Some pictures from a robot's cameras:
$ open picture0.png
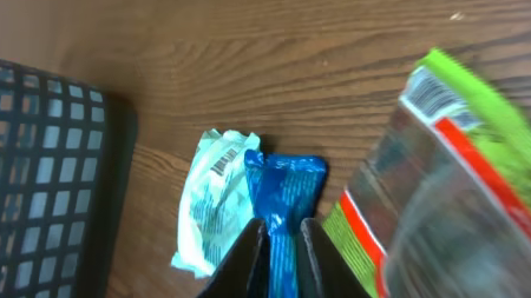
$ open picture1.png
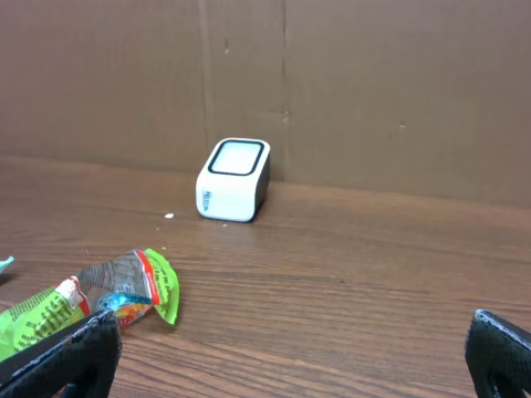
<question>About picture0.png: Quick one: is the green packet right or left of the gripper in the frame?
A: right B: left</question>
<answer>A</answer>
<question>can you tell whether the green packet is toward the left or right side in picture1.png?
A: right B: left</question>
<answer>B</answer>
